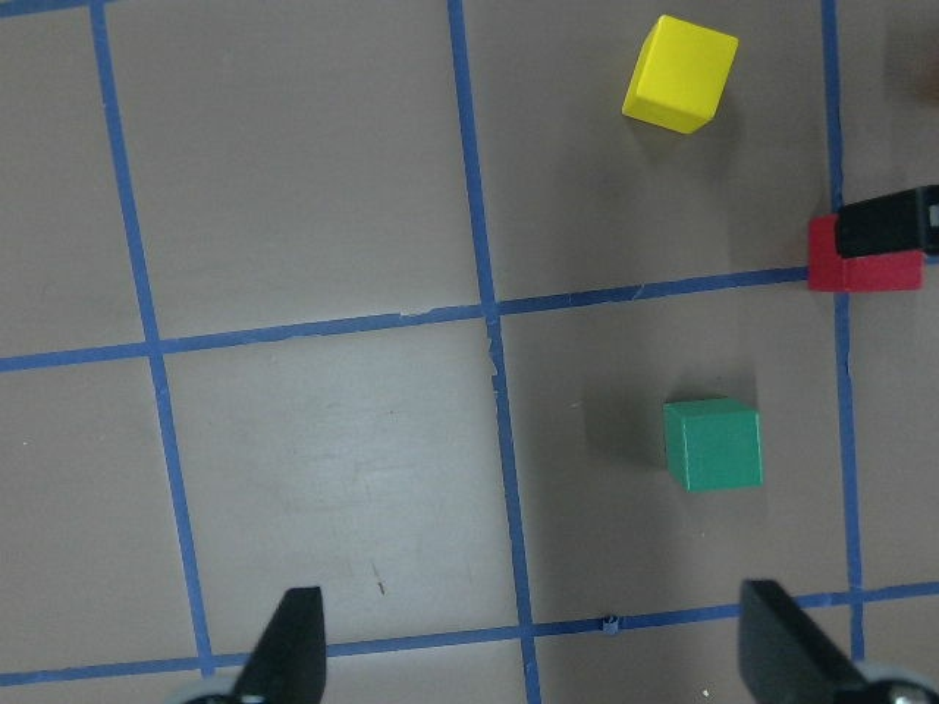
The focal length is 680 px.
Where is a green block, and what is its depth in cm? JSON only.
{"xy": [712, 436], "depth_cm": 42.5}
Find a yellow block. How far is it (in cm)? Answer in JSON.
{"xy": [682, 66], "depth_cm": 40.2}
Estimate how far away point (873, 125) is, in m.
0.451
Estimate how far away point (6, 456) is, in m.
0.488
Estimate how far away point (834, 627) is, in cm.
49.3
